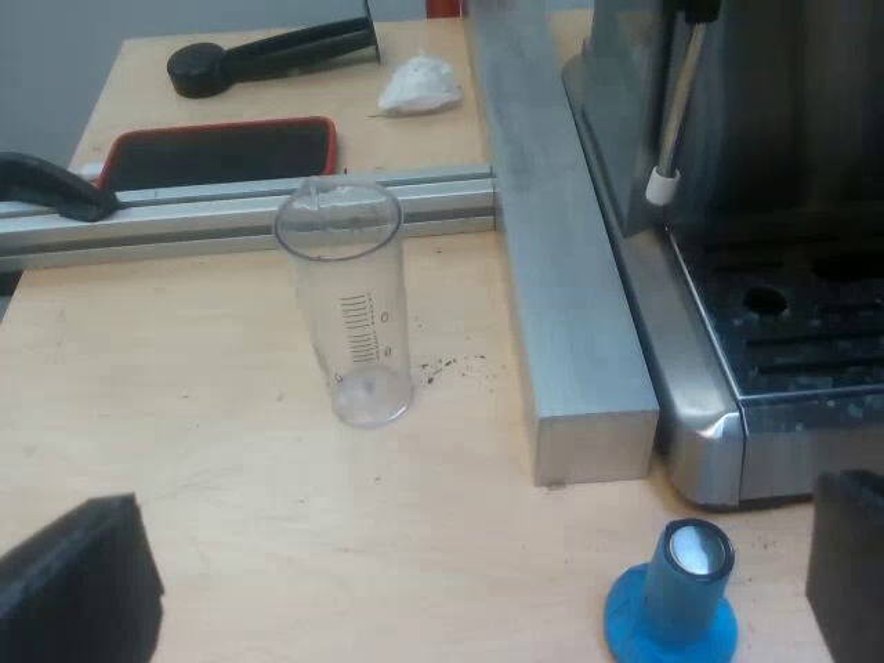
> From this photo, how wide is the crumpled white tissue?
1: 7.9 cm
2: 5.1 cm
2: 5.1 cm
> How far do you reckon the crumpled white tissue at column 419, row 86 is from the red-edged black tablet at column 214, row 152?
1: 7.3 cm
2: 14.8 cm
2: 14.8 cm
> What depth does the camera see the blue tamper at?
1: 137.5 cm
2: 13.5 cm
3: 29.3 cm
4: 63.4 cm
3: 29.3 cm
> From where this photo was taken, how far away is the long aluminium bar?
1: 81.9 cm
2: 42.3 cm
3: 158.8 cm
2: 42.3 cm
